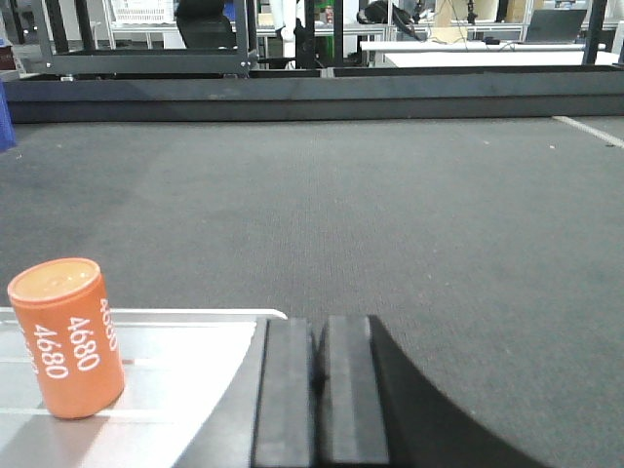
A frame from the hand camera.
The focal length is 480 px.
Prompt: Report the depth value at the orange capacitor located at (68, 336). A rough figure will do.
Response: The range from the camera to the orange capacitor located at (68, 336) is 0.26 meters.

